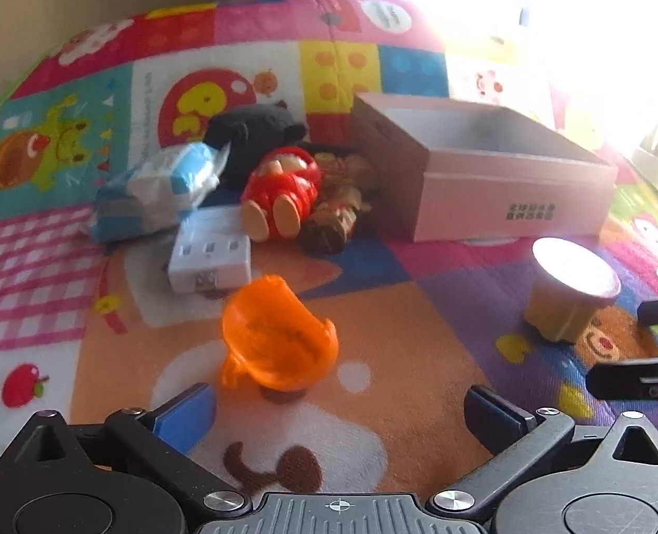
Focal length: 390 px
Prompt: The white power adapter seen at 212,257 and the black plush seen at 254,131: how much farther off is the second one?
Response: 9.1 centimetres

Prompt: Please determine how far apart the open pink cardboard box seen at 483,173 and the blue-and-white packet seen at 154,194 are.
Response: 21.8 centimetres

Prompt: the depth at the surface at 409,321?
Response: 20.8 centimetres

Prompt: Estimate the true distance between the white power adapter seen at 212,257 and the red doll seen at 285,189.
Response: 6.2 centimetres

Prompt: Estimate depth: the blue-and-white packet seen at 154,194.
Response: 23.5 centimetres

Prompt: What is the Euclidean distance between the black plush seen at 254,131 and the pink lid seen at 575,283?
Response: 26.4 centimetres

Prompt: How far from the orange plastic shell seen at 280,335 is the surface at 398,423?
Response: 6.3 centimetres

